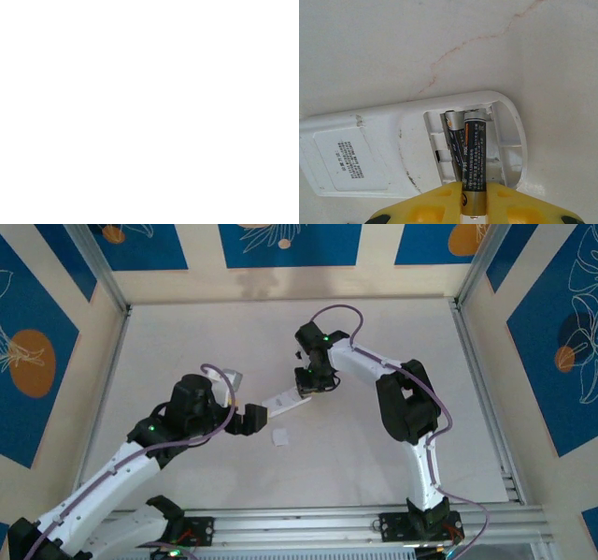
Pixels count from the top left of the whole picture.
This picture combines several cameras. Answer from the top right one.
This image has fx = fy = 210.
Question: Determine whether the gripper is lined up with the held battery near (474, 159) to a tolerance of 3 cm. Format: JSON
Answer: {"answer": true}

